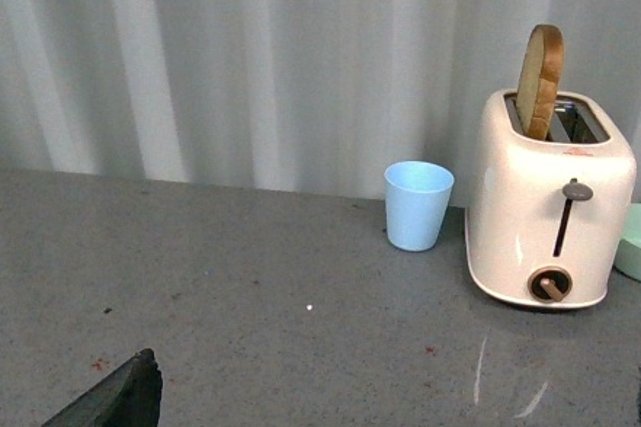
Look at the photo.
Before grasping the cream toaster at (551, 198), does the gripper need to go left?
No.
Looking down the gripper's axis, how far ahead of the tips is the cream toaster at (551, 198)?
About 37.3 centimeters.
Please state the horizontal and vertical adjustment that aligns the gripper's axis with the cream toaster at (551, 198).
16.8 centimeters right / 14.0 centimeters down.
